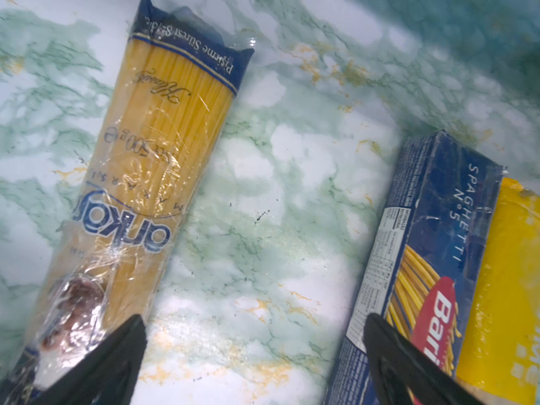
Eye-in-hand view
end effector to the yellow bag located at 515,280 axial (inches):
2.5
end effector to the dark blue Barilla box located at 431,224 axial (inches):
2.6
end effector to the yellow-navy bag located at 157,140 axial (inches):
2.9
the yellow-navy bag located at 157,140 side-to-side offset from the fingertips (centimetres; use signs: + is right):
-5.6
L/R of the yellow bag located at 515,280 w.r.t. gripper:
right
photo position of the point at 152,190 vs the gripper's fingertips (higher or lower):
higher
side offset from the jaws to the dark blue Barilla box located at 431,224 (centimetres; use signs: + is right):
12.1
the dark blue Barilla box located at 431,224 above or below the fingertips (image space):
above
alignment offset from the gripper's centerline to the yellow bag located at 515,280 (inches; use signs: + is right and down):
[7.9, 1.7]
